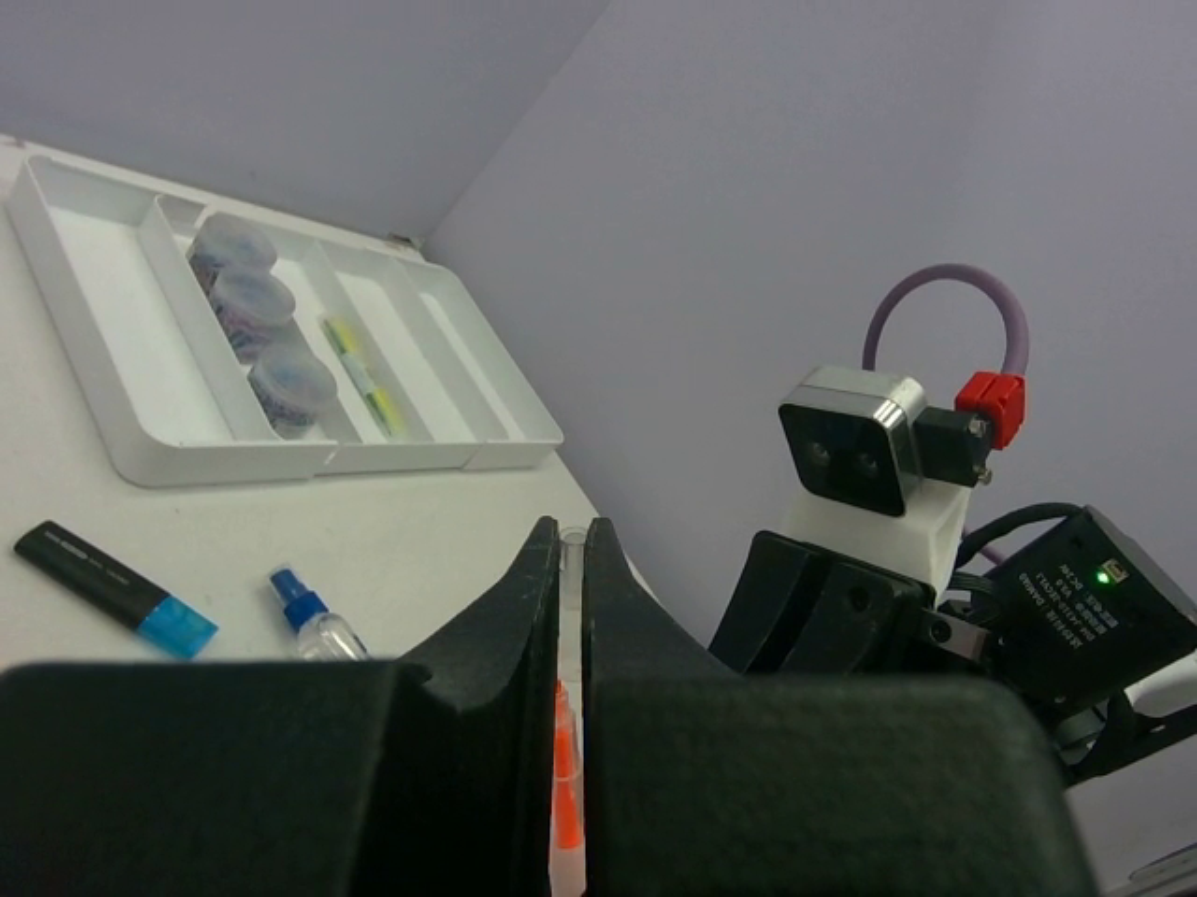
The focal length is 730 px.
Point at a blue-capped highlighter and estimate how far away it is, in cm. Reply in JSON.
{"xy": [101, 580], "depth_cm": 37.9}
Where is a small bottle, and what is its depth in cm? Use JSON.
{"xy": [326, 636], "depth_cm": 44.1}
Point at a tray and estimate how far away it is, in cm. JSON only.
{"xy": [105, 242], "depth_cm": 56.0}
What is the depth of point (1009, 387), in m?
0.218
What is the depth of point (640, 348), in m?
0.857
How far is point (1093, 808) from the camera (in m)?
0.649
